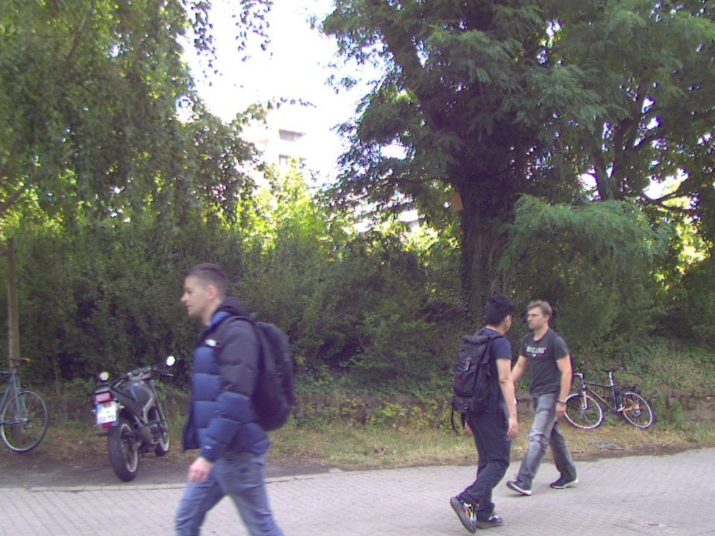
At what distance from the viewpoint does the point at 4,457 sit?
7.28 metres

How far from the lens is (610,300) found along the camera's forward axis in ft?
42.2

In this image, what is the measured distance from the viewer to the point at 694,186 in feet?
51.6

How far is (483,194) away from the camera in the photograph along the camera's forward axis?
12.3 m

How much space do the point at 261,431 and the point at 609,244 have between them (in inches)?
319

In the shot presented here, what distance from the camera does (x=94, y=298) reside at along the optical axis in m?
9.52

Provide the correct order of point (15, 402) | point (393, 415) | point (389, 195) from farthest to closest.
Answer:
point (389, 195)
point (393, 415)
point (15, 402)

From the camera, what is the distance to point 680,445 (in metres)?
10.4

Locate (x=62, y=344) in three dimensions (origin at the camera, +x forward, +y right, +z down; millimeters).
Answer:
(9755, -4128, 1015)

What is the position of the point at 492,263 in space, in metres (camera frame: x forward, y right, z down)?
(10.88, 1.94, -0.04)

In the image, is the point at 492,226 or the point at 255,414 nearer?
the point at 255,414

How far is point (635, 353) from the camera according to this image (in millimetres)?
13419

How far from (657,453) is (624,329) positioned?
4.57 meters

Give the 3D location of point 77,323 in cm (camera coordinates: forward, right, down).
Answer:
(1032, -413, 78)

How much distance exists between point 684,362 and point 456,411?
374 inches

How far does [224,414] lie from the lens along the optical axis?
3.32 meters

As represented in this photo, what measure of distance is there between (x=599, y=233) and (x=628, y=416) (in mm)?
3512

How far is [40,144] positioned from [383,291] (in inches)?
243

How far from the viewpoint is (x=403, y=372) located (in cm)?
1106

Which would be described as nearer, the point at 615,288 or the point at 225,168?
the point at 225,168

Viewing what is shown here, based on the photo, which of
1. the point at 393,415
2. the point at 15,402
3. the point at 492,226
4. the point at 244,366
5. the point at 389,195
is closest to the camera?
the point at 244,366

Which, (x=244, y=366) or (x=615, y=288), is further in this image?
(x=615, y=288)

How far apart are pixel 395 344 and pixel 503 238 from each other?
2276 mm
